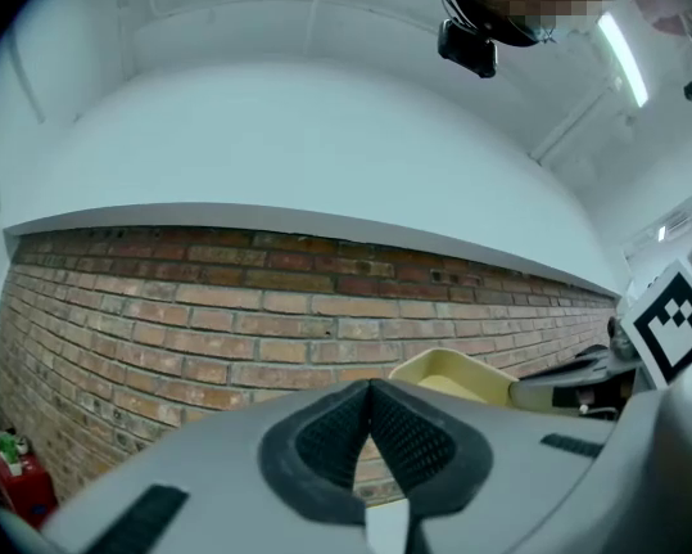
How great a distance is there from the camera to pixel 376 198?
1.505 feet

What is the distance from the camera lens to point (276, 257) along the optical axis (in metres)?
0.501

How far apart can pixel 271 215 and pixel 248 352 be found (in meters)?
0.311

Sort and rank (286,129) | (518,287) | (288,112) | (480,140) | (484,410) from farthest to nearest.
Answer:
(480,140) → (518,287) → (288,112) → (286,129) → (484,410)

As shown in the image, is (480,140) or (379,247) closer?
(379,247)

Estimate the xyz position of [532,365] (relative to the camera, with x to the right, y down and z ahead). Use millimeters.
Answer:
(702, 336, 500)

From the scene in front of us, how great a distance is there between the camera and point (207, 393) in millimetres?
341

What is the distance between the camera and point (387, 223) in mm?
434

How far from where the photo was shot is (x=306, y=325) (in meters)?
0.446

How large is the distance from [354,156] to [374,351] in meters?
0.541

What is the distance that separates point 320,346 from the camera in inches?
17.01

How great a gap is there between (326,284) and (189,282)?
35.8 cm

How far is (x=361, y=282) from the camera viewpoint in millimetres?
516

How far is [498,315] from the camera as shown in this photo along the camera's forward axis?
55.9 centimetres

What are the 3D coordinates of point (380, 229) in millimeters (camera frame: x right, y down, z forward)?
(83, -117, 461)

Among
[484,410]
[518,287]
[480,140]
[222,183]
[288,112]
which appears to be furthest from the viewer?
[480,140]

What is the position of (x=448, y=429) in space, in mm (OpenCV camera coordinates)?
(35, 54, 51)

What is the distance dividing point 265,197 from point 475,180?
0.761 metres

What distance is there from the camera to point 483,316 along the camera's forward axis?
1.787 feet

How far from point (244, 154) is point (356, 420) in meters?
0.603

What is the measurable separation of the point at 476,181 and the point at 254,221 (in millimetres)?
802

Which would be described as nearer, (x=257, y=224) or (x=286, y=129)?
(x=257, y=224)

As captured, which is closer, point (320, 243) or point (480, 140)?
point (320, 243)
